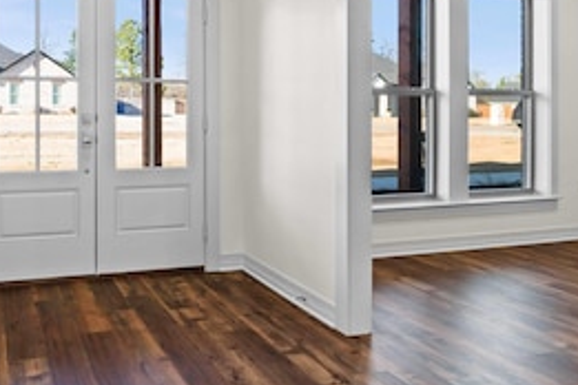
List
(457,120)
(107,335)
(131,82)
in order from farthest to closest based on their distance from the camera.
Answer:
(457,120), (131,82), (107,335)

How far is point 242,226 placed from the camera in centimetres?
416

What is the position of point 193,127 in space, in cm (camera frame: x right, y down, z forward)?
(-68, -47, 387)

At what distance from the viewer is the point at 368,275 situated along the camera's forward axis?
321cm

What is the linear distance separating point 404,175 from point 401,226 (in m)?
0.49

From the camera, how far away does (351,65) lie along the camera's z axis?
297 cm

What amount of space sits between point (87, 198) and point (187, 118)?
892 millimetres

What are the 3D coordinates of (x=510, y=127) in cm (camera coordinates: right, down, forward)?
(185, -66, 564)

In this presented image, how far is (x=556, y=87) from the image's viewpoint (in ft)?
18.2

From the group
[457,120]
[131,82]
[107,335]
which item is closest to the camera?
[107,335]

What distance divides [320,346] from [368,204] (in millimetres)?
743

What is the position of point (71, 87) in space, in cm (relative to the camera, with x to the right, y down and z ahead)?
(-142, -68, 336)

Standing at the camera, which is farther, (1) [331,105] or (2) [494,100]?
(2) [494,100]

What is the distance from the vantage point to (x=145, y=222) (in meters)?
3.80

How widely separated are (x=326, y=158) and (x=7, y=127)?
1977 millimetres

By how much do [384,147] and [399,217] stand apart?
62 cm

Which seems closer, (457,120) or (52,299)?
(52,299)

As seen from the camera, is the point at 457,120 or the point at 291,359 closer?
the point at 291,359

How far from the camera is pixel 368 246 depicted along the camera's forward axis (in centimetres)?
319

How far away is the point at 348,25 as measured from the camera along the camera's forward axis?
292 cm

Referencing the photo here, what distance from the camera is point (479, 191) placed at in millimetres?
5532

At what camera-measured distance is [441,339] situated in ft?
10.9

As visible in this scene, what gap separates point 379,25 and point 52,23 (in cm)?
278
